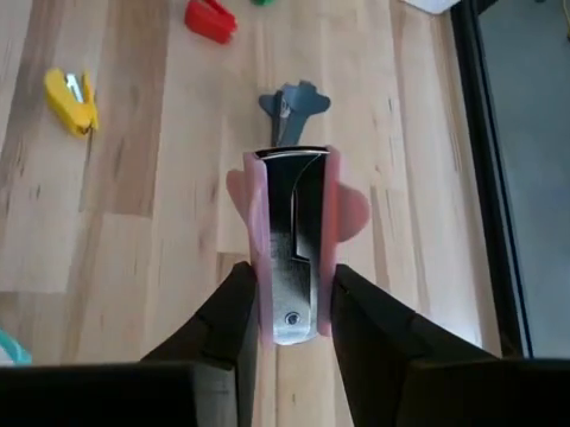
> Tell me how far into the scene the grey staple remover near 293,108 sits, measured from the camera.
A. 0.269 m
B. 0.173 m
A
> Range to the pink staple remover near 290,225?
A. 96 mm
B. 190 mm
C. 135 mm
A
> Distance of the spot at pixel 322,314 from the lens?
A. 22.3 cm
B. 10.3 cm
B
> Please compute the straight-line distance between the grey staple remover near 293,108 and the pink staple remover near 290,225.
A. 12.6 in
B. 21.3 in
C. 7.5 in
C
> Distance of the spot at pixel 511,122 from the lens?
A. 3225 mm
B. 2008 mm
B
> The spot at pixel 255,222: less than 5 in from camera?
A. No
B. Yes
B
